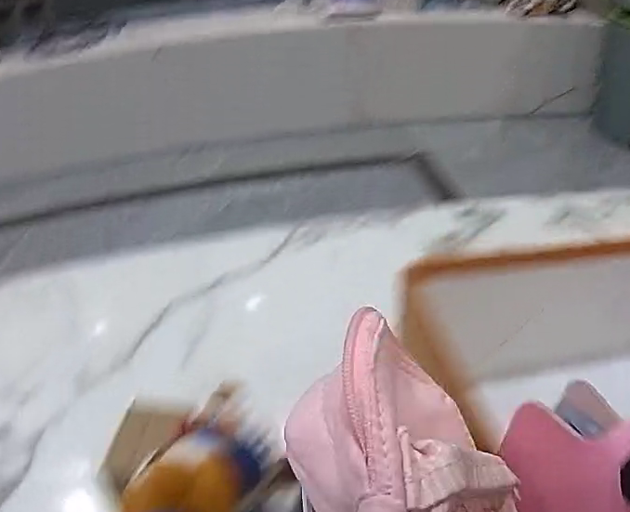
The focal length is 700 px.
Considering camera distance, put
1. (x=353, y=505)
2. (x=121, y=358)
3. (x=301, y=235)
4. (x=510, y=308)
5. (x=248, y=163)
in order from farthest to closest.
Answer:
(x=248, y=163) → (x=301, y=235) → (x=121, y=358) → (x=510, y=308) → (x=353, y=505)

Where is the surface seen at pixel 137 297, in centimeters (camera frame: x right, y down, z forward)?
(-15.7, 3.3, 59.8)

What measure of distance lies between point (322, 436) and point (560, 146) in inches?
69.83

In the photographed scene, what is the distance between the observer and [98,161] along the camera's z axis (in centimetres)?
173.0

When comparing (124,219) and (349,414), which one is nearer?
(349,414)

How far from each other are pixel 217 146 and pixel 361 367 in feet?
5.53

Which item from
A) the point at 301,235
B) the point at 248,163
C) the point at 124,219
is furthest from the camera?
the point at 248,163

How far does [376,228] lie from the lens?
0.68m

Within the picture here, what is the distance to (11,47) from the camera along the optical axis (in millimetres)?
1710

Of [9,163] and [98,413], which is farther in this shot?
[9,163]

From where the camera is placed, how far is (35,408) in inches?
19.34

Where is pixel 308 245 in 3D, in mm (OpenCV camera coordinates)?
(-7, -10, 653)

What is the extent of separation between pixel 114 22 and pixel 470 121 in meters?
1.02

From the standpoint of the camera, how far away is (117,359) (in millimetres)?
532

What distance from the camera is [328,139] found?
1787mm

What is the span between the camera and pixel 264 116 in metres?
1.77

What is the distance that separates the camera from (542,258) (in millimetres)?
438

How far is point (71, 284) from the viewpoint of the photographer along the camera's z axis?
2.039 feet

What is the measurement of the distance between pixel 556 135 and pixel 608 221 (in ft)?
4.01

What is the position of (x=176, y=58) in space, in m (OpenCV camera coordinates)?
(-0.345, -0.492, 1.641)

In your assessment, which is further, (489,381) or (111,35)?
(111,35)

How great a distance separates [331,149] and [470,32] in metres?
0.48

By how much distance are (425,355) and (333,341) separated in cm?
17.2
